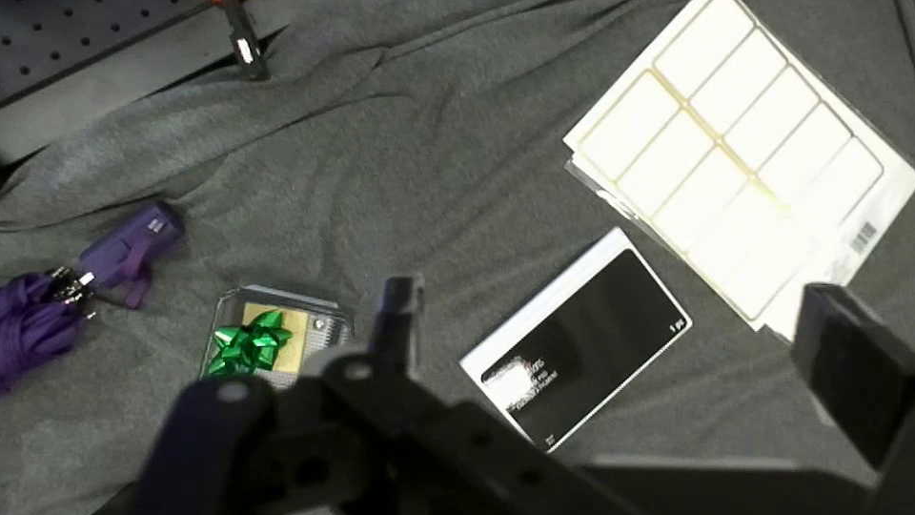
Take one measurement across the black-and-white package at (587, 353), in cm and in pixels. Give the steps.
Actual size ≈ 12.9 cm
Edges: (536, 293), (620, 390)
Apparent size = √((620 - 536)² + (390 - 293)²) = 128 px
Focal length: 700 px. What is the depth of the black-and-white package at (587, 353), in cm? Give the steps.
Distance = focal length × actual size / apparent size = 700 × 12.9 / 128 = 70.5 cm
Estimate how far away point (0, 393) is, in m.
0.540
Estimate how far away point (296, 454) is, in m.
0.111
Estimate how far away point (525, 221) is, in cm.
65.3
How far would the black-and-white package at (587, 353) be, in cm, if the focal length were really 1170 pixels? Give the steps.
Distance = focal length × actual size / apparent size = 1170 × 12.9 / 128 = 117.9 cm
